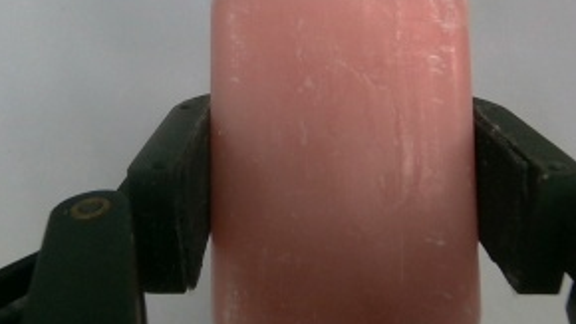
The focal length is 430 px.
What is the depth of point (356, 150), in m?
0.081
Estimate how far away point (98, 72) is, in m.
0.180
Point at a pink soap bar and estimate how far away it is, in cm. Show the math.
Pixel: (344, 213)
Opposite edges: (214, 159), (472, 153)
Size in pixels = sqrt((472 - 214)^2 + (159 - 153)^2) = 258 px
Physical size ≈ 5.0 cm
Distance = focal length * physical size / size in pixels = 430 * 5.0 / 258 = 8.3 cm
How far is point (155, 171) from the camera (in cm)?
6.7
